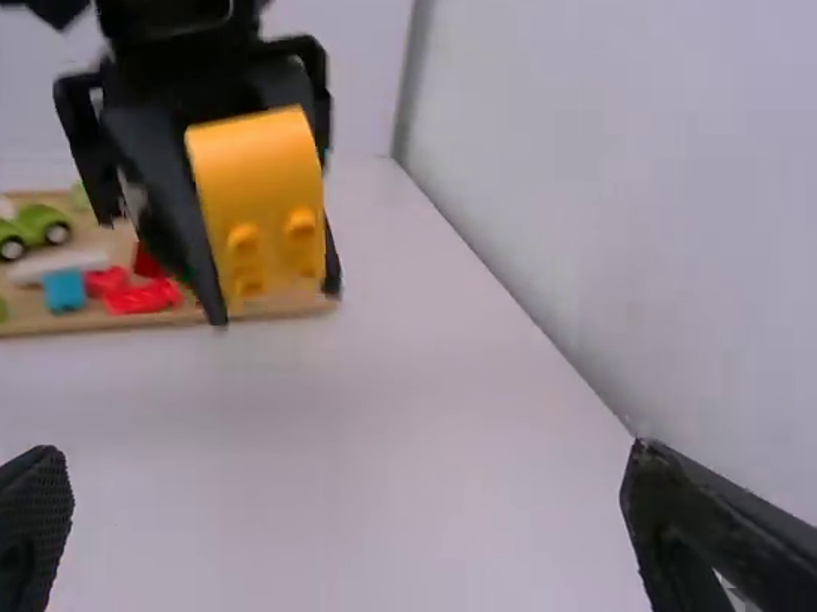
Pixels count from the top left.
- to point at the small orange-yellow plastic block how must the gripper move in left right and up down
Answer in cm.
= left: 2.3, then up: 2.6
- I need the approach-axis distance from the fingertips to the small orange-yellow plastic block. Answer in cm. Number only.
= 7.6
